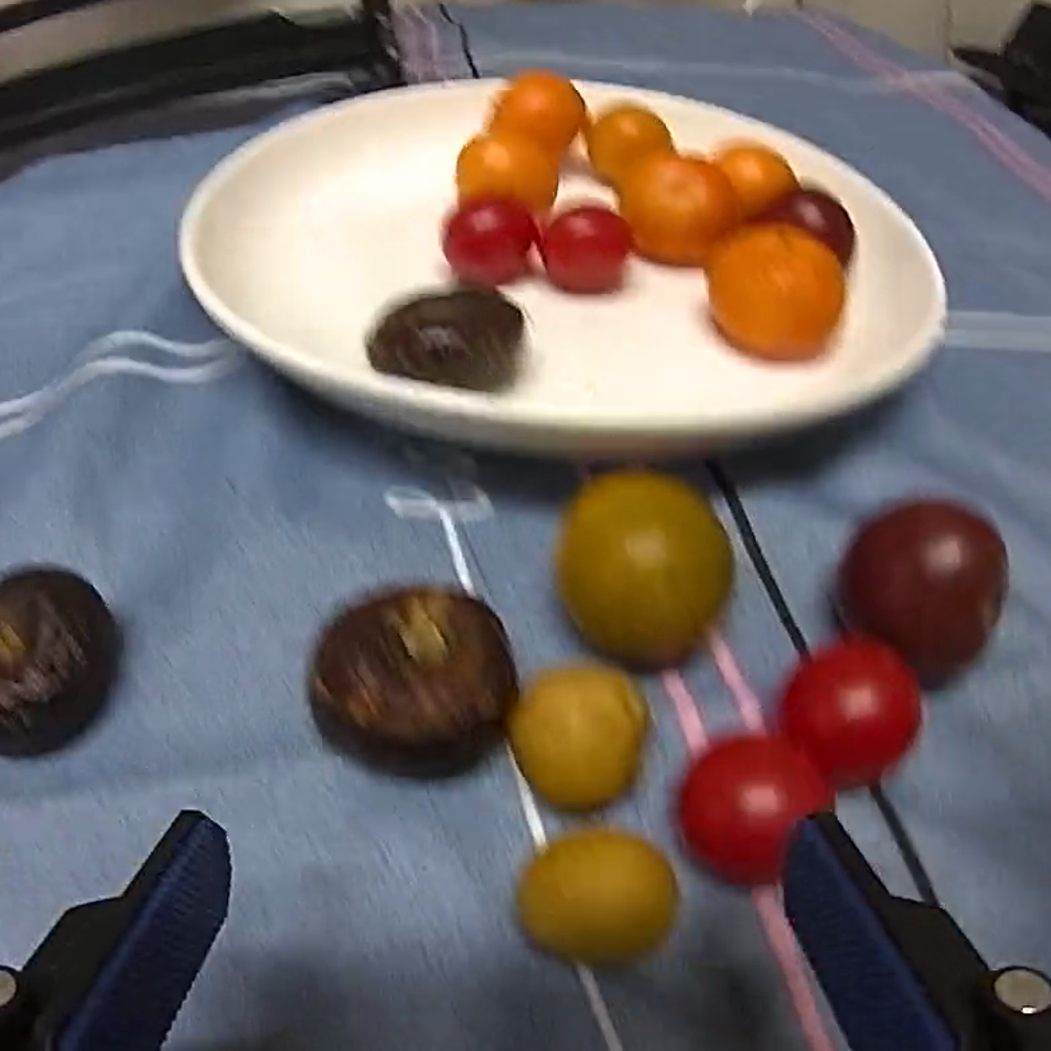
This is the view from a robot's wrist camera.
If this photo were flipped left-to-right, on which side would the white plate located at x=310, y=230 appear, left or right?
right

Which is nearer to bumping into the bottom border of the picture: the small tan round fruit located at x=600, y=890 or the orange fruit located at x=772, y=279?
the small tan round fruit

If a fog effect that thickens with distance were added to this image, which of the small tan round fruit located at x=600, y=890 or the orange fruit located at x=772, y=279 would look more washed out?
the orange fruit

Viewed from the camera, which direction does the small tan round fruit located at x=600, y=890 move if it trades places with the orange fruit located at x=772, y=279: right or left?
right

